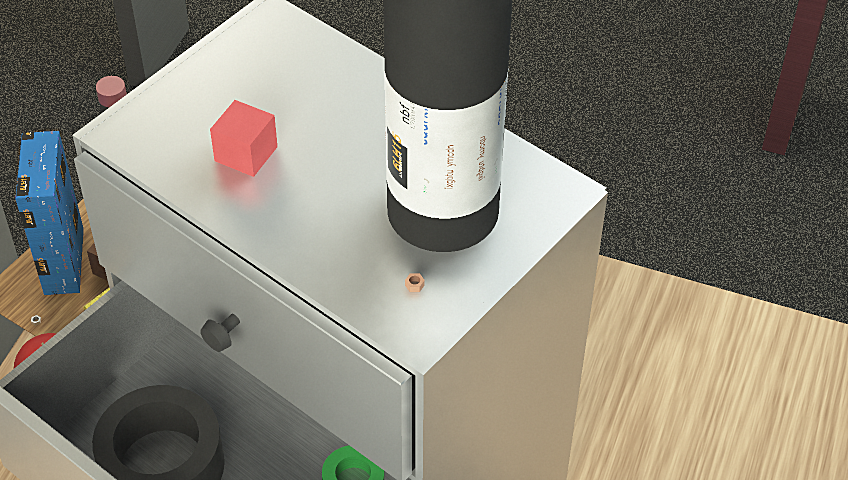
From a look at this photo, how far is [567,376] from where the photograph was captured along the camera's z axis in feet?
4.594

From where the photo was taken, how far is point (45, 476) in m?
1.344

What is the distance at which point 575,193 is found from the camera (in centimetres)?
123.7

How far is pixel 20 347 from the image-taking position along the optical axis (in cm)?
170.0

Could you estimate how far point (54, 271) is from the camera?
1.714 m

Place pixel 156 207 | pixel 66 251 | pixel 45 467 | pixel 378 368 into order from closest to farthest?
pixel 378 368
pixel 156 207
pixel 45 467
pixel 66 251

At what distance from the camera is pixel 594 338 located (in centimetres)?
171.2

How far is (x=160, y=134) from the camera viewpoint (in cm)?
127.6

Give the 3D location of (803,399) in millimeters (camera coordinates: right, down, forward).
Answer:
(405, 170, 1662)

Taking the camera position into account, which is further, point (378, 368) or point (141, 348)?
point (141, 348)

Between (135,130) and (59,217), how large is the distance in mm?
402

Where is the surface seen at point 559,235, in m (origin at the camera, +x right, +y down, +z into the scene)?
(0.105, -0.003, 1.209)

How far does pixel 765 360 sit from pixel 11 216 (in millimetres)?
1676

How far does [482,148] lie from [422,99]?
7.0 centimetres

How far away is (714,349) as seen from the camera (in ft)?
5.587

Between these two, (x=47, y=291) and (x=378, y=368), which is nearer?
(x=378, y=368)

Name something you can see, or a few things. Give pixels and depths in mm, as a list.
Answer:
- cube (244, 138): 1223 mm
- nut (414, 278): 1177 mm

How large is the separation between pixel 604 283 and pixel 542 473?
0.332m
